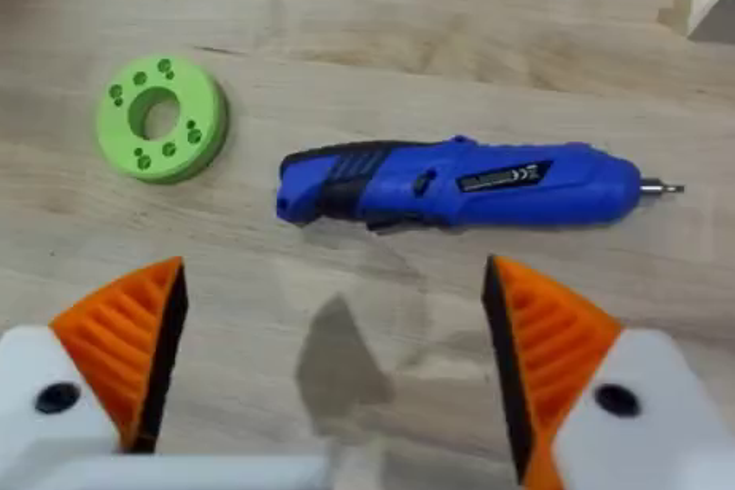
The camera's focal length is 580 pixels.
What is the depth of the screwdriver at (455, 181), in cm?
31.8
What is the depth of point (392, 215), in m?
0.34
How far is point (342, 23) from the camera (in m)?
0.40
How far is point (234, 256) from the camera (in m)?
0.38
